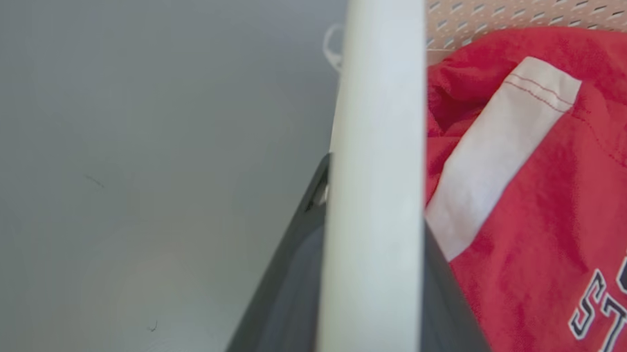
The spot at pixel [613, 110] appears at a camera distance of 12.0 centimeters.
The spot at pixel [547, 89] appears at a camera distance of 11.9 centimeters.
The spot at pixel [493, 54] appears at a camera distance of 15.1 centimeters.
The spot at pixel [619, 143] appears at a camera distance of 11.9 centimeters.
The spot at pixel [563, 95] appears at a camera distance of 11.6 centimeters.
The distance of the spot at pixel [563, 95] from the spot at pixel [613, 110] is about 2.5 centimeters.
